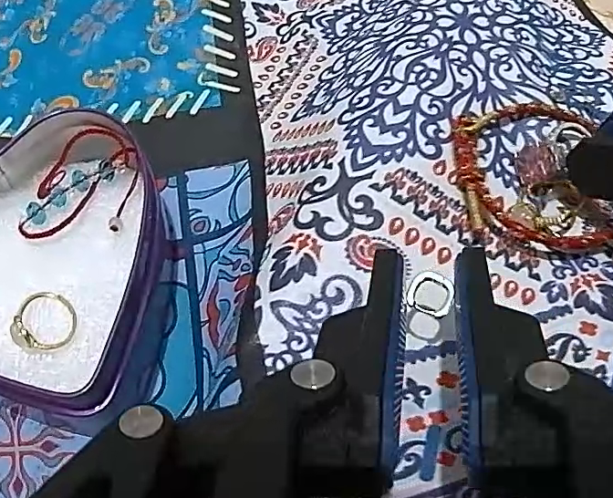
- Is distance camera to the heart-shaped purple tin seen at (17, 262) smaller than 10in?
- Yes
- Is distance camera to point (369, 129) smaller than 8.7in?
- Yes
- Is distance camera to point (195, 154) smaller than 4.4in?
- No
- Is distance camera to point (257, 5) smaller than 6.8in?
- No
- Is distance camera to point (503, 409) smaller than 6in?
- Yes
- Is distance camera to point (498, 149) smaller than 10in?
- Yes
